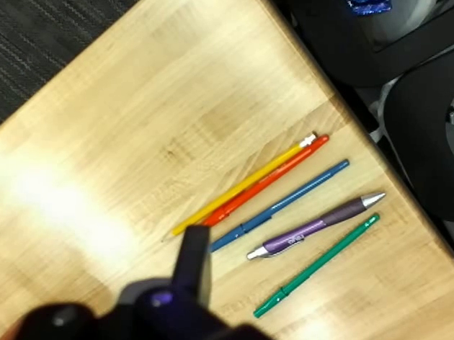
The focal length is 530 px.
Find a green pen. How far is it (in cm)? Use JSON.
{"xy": [360, 229], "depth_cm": 46.8}
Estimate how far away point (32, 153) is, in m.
0.482
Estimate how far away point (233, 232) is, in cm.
48.1
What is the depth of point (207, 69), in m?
0.440
